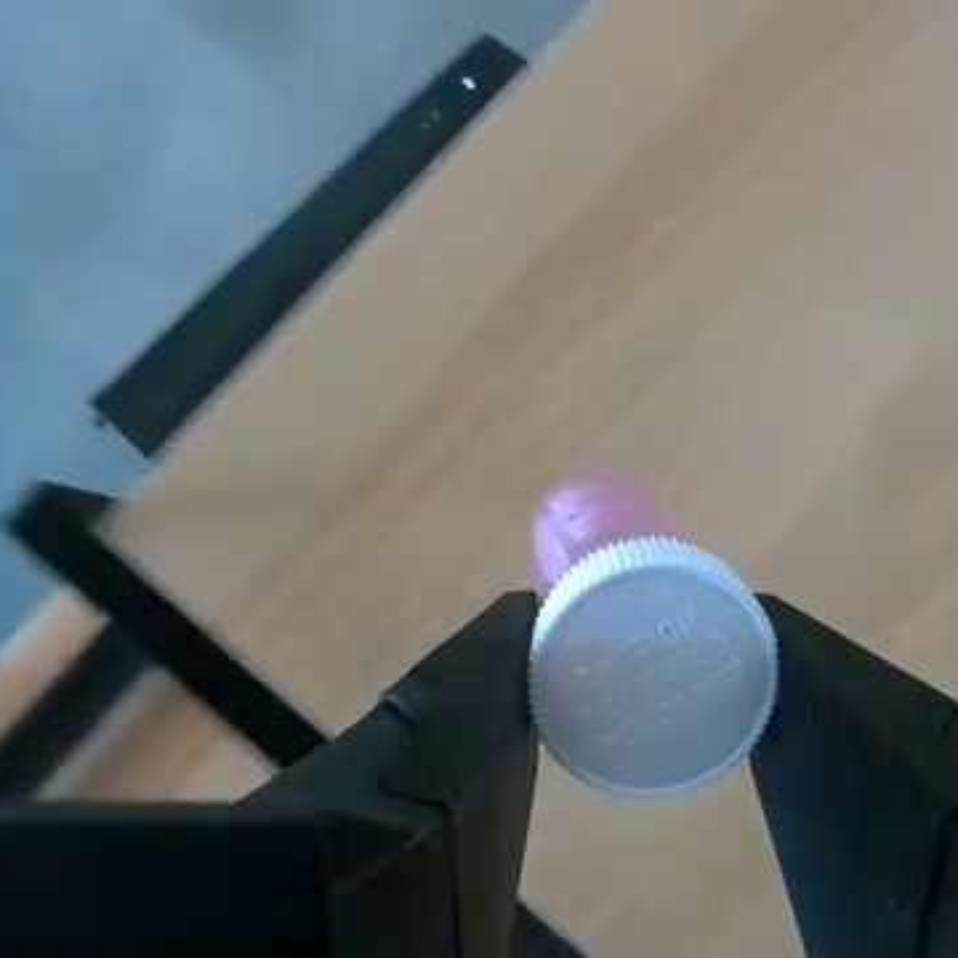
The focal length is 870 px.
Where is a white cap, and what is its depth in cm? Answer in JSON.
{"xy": [650, 669], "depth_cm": 9.0}
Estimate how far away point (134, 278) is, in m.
1.145
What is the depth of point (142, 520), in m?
0.184
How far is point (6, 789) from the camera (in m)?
0.302
